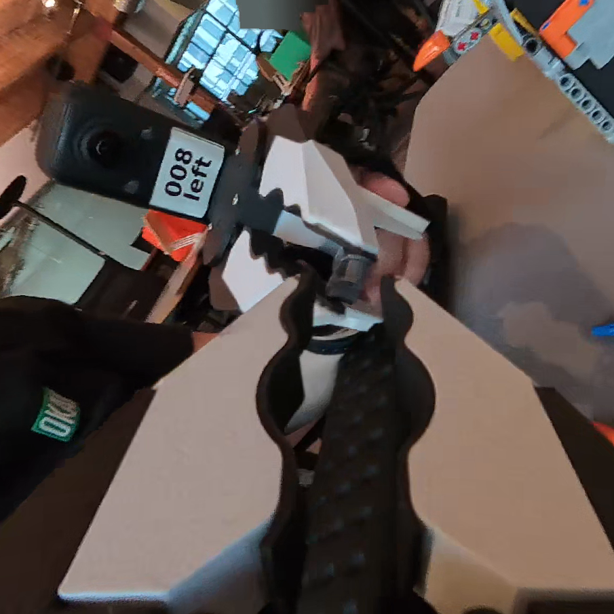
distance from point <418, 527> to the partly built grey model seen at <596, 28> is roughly 24.8 cm
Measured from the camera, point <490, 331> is 28.4 cm away.
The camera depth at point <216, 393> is 9.5 cm.
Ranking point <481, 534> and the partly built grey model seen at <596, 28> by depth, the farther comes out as the partly built grey model seen at <596, 28>.
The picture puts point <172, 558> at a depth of 6.8 cm.
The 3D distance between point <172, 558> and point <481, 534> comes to 3.9 cm.
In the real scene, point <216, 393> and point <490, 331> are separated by 22.1 cm, point to point.
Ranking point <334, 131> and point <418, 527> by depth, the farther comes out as point <334, 131>.
